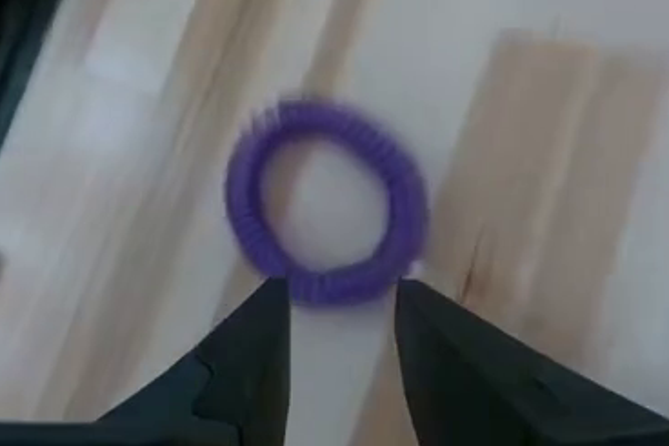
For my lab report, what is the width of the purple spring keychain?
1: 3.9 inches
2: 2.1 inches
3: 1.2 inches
2
